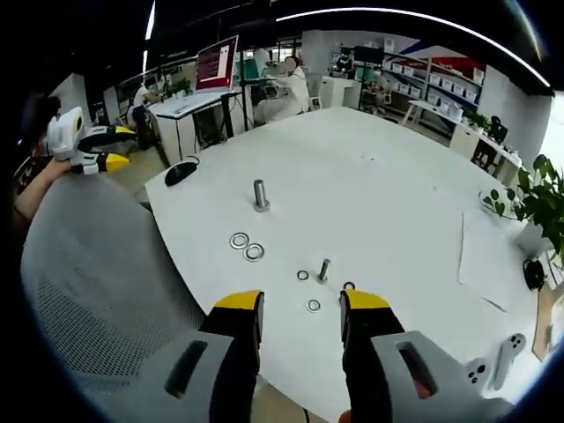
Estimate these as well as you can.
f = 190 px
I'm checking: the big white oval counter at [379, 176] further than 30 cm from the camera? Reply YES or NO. YES
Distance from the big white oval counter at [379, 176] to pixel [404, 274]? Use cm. Somewhere around 29.5 cm.
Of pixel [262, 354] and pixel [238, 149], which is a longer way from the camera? The farther one is pixel [238, 149].
